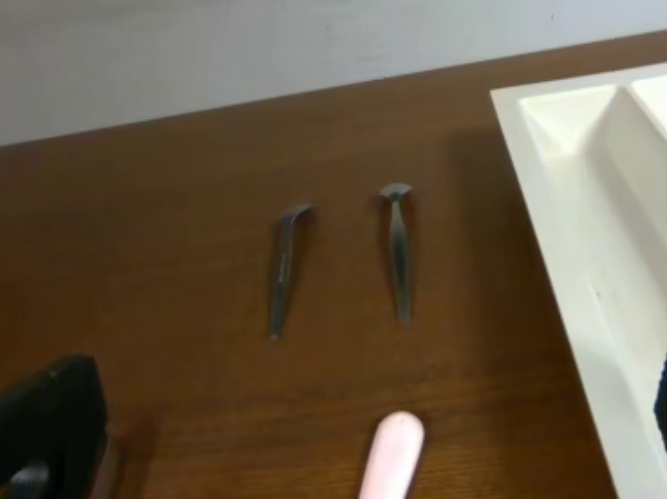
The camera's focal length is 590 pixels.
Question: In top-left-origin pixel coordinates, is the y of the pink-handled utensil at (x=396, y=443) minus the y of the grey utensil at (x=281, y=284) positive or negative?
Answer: positive

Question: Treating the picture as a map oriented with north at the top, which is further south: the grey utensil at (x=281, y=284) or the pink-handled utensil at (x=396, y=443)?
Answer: the pink-handled utensil

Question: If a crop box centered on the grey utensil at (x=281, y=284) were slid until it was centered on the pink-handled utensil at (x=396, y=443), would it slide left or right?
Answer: right

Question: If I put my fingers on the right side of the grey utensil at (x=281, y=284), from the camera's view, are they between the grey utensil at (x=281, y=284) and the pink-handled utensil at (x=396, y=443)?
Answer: yes

